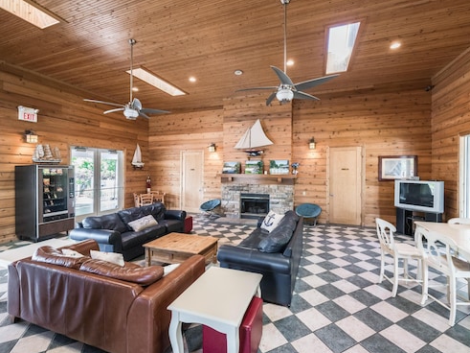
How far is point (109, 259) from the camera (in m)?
2.281
